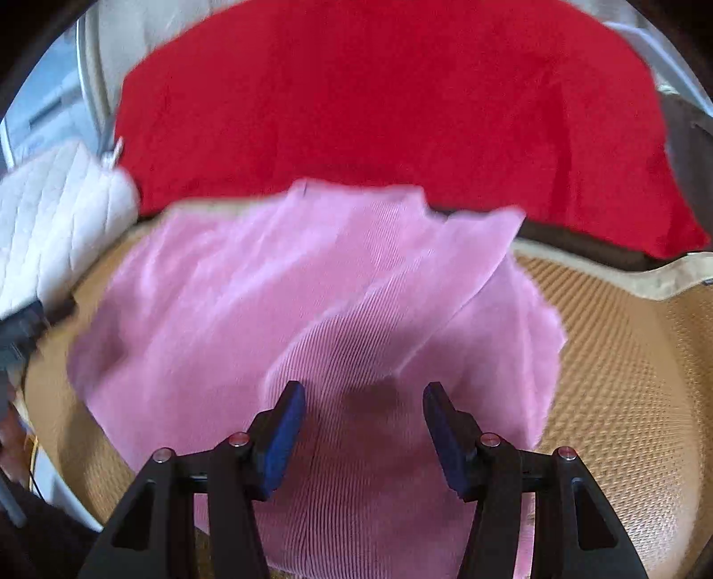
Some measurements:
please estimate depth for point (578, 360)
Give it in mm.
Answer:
Somewhere near 173 mm.
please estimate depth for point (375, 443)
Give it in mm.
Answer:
Somewhere near 113 mm.
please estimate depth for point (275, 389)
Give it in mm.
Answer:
Somewhere near 122 mm.
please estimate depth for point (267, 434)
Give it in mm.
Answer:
Somewhere near 78 mm.
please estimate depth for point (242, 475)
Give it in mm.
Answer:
Somewhere near 62 mm.
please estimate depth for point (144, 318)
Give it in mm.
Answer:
Somewhere near 169 mm.
